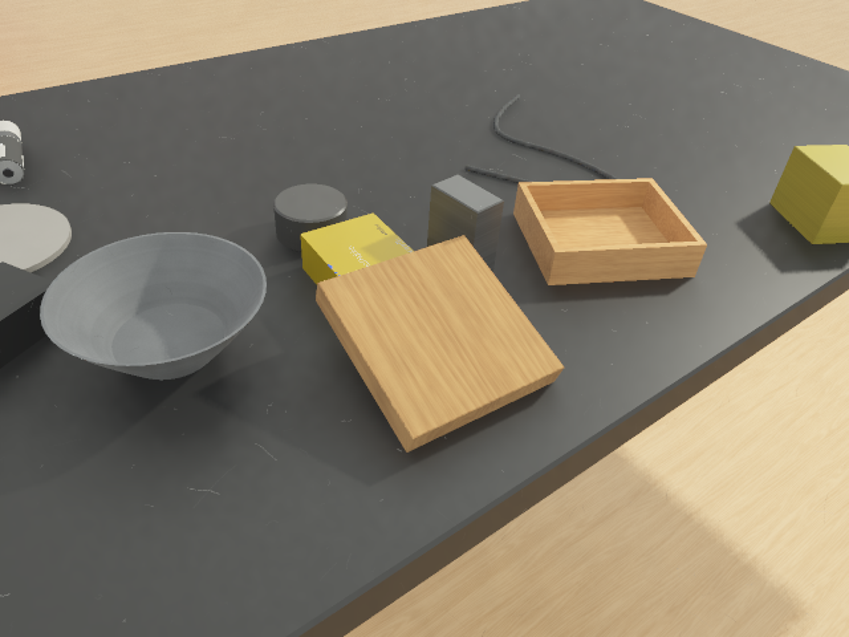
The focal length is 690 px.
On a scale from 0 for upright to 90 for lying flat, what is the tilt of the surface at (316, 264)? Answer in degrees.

1

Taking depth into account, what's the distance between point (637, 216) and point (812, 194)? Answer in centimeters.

12.8

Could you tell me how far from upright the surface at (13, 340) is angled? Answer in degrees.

0

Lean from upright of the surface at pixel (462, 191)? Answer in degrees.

90

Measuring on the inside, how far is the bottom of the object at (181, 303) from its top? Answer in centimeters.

3.3

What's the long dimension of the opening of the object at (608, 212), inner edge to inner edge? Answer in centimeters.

9.7

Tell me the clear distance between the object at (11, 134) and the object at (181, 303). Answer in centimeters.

17.9

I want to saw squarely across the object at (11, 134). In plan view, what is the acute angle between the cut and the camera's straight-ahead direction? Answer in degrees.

64

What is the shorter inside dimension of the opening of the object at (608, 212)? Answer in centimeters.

8.0

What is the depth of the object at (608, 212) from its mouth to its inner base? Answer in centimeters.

2.2

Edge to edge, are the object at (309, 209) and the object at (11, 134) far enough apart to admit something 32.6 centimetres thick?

no

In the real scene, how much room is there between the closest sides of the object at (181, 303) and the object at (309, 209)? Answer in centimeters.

6.0

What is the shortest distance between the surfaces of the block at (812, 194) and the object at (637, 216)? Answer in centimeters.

11.0

